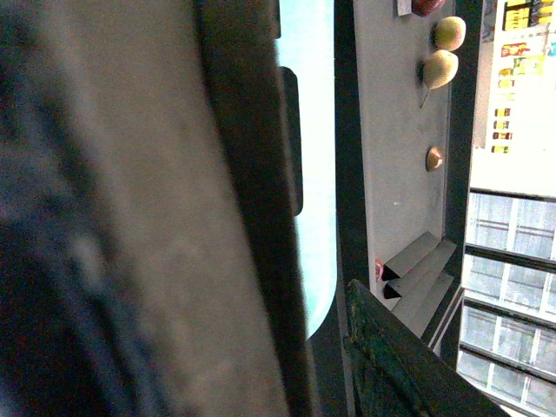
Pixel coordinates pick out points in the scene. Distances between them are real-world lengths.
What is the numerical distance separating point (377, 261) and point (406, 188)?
0.231 meters

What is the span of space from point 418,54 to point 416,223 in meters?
0.463

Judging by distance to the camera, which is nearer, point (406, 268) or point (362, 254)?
point (362, 254)

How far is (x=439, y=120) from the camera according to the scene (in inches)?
40.81

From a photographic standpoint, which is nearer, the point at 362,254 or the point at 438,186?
the point at 362,254

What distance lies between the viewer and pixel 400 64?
2.558ft

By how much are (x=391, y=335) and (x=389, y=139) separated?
78.0 centimetres

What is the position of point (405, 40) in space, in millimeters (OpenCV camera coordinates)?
(290, -388, 778)

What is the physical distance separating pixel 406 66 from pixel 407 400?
2.848ft

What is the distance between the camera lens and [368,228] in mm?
637

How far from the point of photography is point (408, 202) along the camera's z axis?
94.8cm

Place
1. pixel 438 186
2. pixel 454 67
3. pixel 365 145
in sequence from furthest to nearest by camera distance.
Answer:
pixel 438 186
pixel 454 67
pixel 365 145

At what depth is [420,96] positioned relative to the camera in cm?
89.3

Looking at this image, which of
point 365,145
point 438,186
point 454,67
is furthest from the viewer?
point 438,186

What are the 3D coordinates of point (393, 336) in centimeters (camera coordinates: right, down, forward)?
(2.5, 2.7, 7.5)

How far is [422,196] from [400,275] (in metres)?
0.291

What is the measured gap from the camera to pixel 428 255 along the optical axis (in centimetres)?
104.5

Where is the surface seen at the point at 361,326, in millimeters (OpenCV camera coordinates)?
(21, 28, 86)

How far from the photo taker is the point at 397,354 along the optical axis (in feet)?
0.232

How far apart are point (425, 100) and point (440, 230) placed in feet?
1.728

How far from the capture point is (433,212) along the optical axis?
114.8cm

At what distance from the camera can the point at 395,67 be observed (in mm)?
764
